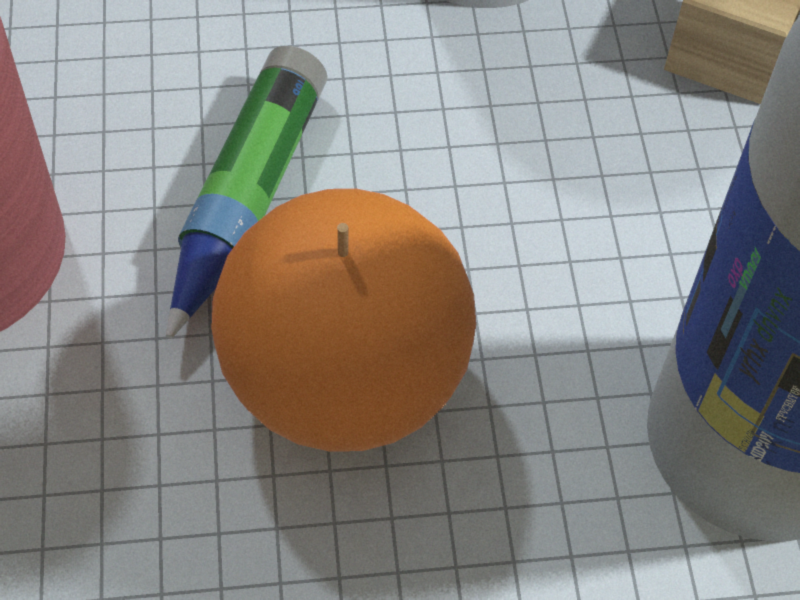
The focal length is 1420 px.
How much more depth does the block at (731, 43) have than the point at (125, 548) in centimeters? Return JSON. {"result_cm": 6.5}
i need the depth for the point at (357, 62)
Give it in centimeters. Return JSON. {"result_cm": 43.7}
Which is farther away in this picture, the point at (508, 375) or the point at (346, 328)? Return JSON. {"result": "point at (508, 375)"}
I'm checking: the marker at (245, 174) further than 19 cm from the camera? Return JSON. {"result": true}
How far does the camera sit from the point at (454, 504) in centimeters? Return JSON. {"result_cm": 36.0}
